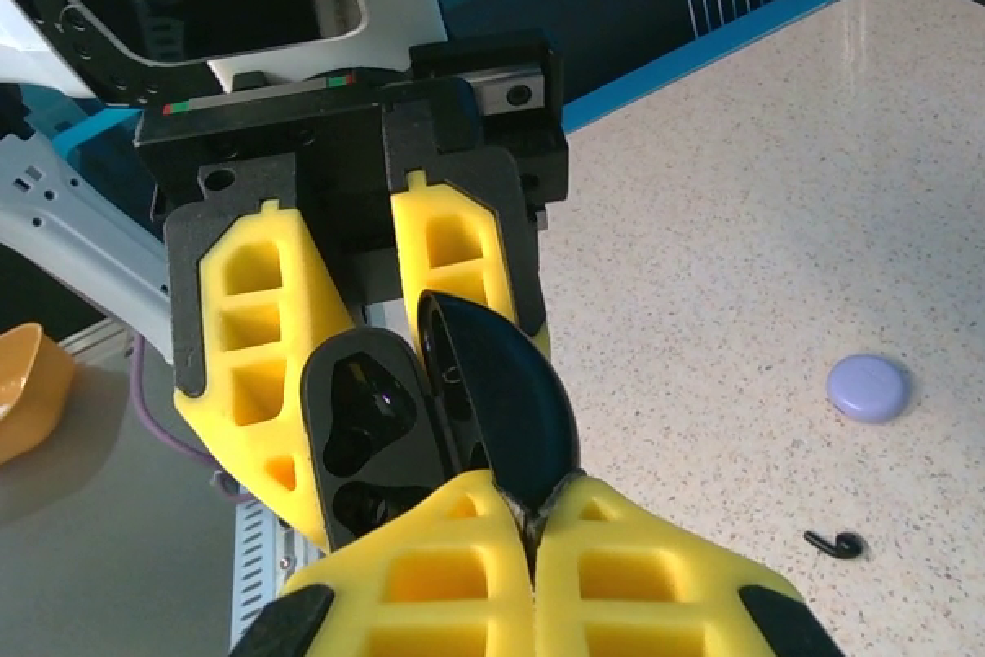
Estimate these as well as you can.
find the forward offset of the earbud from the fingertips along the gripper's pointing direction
20.9 cm.
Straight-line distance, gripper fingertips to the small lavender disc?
40.9 cm.
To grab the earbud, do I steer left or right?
Right.
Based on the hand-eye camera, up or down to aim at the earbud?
Down.
